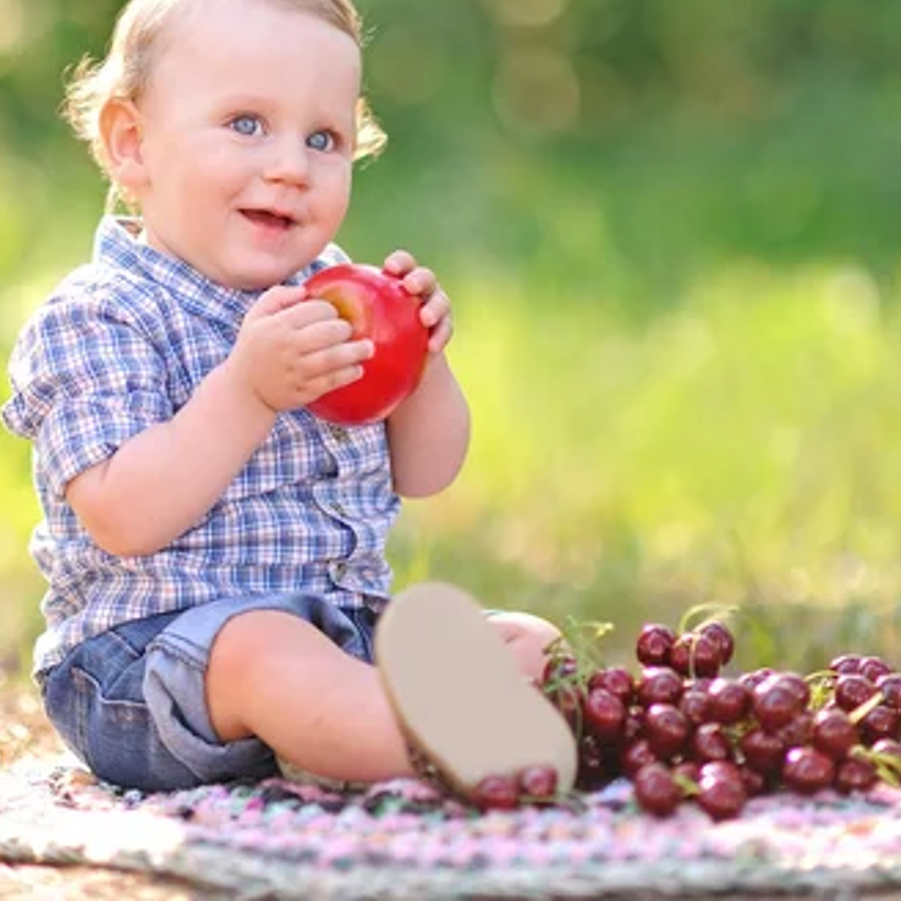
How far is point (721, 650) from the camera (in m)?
2.426
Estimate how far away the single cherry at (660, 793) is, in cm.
208.4
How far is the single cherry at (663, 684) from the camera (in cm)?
227.9
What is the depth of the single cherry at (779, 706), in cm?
219.7
